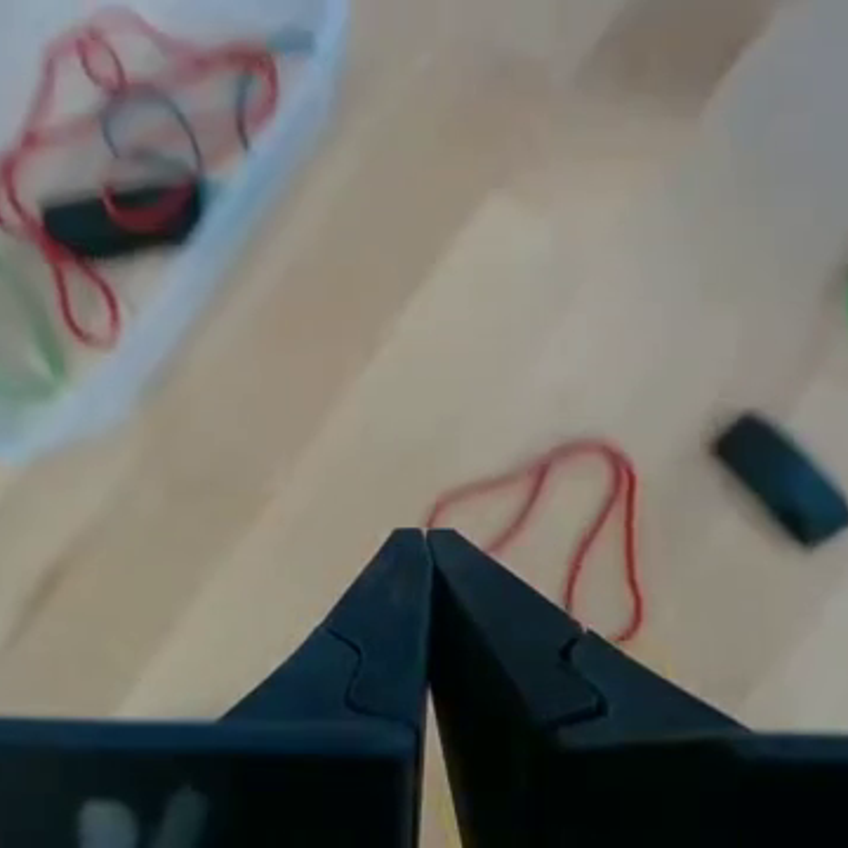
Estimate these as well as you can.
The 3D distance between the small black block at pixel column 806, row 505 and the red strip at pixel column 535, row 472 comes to 9.3cm.
